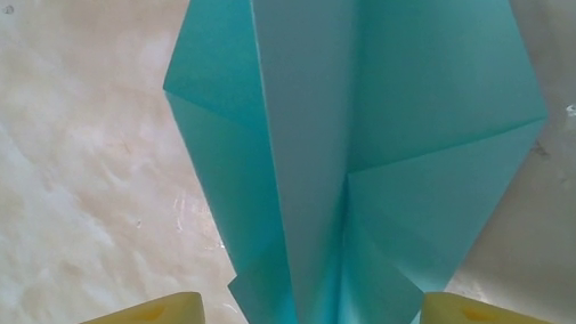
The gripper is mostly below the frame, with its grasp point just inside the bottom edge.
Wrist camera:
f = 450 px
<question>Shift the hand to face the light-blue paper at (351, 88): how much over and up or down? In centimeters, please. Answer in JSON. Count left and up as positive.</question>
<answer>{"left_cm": -1.0, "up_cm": 3.6}</answer>
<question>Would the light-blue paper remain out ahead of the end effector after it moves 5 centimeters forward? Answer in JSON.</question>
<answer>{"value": false}</answer>
